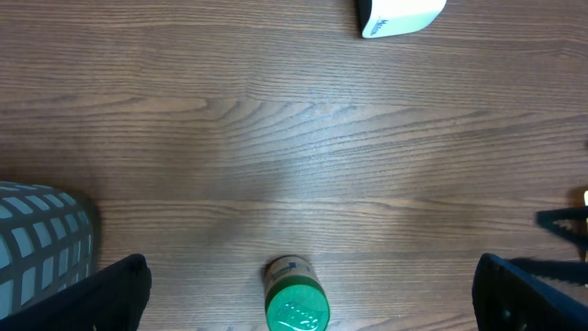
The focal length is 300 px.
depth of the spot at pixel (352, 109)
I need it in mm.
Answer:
roughly 381 millimeters
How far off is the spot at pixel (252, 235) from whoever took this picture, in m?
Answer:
roughly 0.374 meters
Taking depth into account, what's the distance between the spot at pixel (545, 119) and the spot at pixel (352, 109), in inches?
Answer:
roughly 11.1 inches
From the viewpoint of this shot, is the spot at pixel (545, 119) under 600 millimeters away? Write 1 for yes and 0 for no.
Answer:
1
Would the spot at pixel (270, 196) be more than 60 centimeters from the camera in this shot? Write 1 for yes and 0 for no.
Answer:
0
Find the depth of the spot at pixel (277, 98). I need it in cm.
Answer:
roughly 36.8 centimeters
